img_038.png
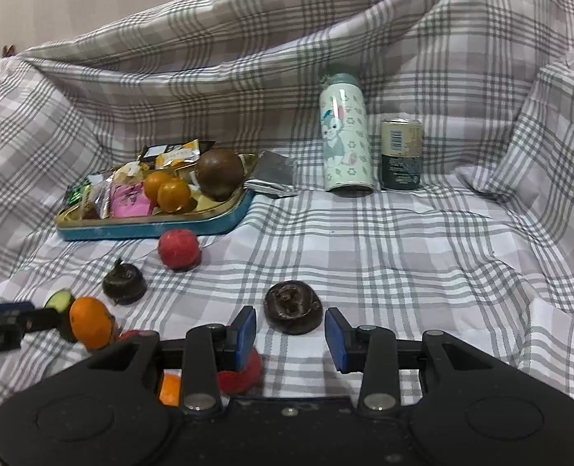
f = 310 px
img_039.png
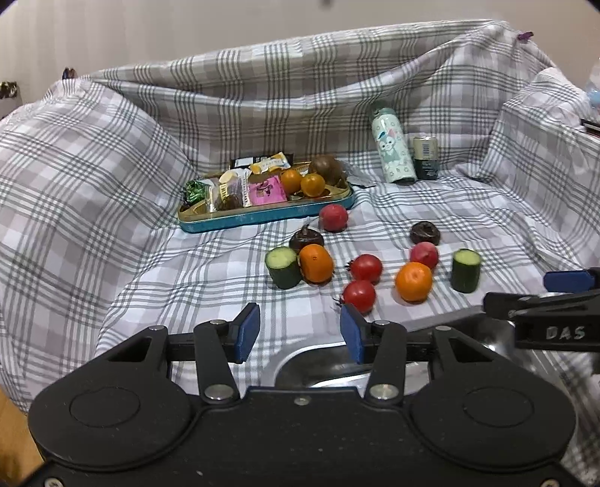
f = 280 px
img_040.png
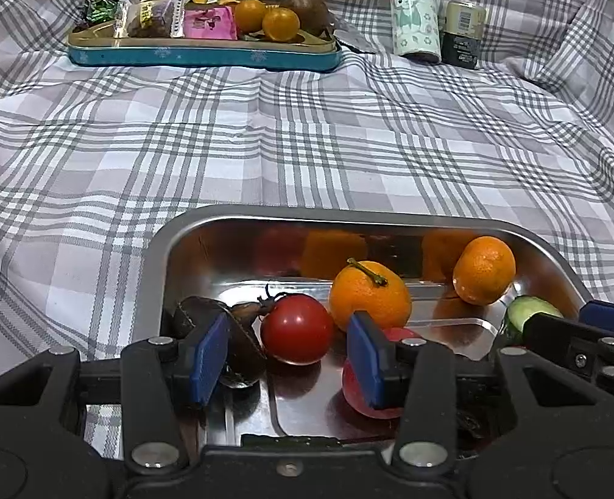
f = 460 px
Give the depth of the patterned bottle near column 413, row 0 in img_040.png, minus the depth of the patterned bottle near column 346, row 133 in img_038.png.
14.8 cm
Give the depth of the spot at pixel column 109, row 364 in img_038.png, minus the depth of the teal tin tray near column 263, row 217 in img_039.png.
-36.5 cm
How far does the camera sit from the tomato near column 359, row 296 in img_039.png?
25.8 cm
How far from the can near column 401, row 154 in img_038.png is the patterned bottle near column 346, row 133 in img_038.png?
7.5 cm
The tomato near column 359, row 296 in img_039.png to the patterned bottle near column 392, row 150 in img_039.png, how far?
37.1 cm
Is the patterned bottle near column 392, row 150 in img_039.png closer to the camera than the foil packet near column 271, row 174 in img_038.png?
No
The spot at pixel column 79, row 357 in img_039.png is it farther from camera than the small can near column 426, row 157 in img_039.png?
No
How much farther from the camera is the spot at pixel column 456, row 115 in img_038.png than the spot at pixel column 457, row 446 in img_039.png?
30.5 cm
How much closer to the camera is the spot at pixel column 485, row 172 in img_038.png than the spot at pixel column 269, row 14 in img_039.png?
8.9 cm
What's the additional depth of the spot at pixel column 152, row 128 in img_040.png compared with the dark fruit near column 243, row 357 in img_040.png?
13.5 cm
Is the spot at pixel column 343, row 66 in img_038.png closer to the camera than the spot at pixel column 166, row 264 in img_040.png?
No
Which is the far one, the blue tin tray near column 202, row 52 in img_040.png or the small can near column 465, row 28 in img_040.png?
The small can
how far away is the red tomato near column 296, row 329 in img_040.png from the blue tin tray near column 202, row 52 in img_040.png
33.2 cm
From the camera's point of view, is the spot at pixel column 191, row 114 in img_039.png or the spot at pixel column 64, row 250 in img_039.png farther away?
The spot at pixel column 191, row 114 in img_039.png
